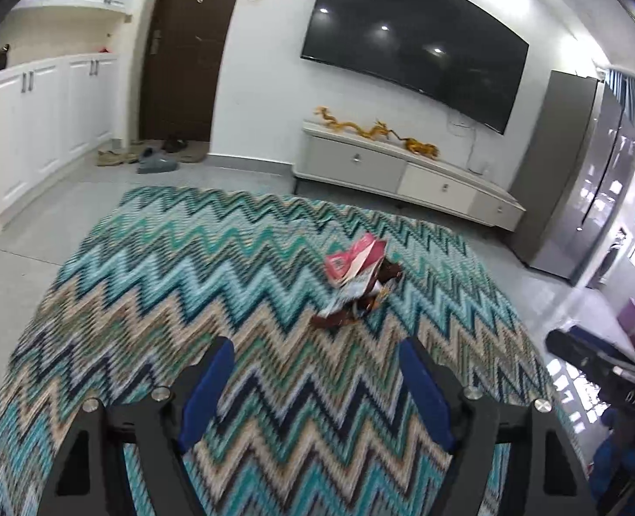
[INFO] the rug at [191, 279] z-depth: 0.237 metres
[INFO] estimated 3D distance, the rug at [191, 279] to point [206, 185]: 1.407 metres
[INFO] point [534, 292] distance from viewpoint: 1.417 metres
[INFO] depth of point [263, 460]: 0.130 metres
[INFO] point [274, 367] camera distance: 0.188 metres
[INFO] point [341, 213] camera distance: 0.408 metres
